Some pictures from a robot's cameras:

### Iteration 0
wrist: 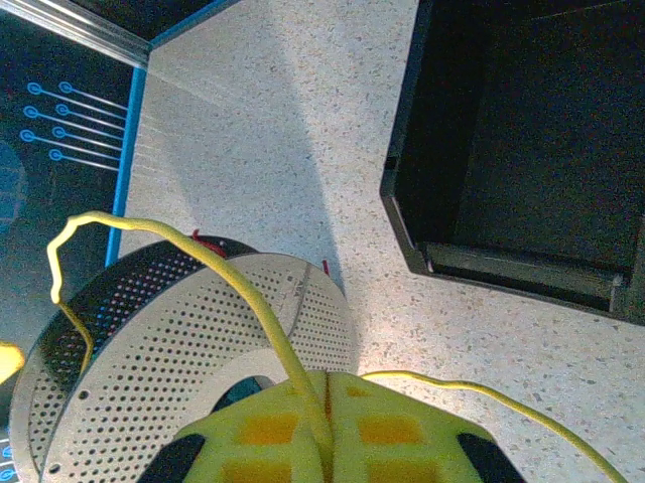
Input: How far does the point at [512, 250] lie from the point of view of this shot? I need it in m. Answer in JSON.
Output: {"answer_m": 0.234}
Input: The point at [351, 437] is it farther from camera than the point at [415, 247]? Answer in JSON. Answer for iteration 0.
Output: {"answer": false}
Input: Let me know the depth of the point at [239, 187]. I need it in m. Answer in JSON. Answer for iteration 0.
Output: {"answer_m": 0.430}

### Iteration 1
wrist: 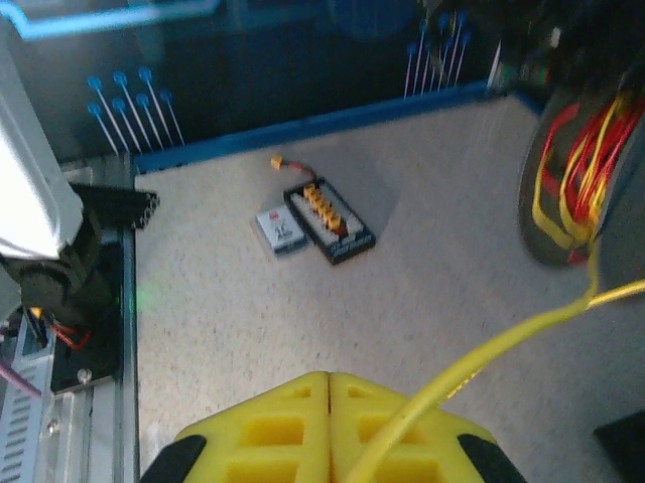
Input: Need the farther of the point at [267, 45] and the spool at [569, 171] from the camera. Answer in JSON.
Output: {"answer": "point at [267, 45]"}
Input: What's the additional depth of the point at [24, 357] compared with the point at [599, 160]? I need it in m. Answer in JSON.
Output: {"answer_m": 0.179}
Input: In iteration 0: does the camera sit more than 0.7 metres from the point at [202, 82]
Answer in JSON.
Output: {"answer": false}
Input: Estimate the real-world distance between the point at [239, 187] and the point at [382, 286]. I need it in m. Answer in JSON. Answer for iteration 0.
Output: {"answer_m": 0.213}
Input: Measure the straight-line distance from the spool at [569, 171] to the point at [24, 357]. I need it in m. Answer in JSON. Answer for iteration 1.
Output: {"answer_m": 0.563}
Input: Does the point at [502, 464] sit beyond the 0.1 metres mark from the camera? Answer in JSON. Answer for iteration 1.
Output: {"answer": false}
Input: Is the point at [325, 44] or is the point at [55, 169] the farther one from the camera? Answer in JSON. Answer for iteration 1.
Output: {"answer": "point at [325, 44]"}
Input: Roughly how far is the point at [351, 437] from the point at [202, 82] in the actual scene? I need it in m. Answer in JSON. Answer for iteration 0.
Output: {"answer_m": 0.538}
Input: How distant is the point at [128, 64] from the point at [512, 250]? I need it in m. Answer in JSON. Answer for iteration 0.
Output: {"answer_m": 0.723}
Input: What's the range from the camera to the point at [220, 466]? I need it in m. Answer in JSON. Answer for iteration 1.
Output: {"answer_m": 0.056}
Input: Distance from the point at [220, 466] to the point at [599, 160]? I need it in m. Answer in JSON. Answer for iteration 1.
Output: {"answer_m": 0.297}
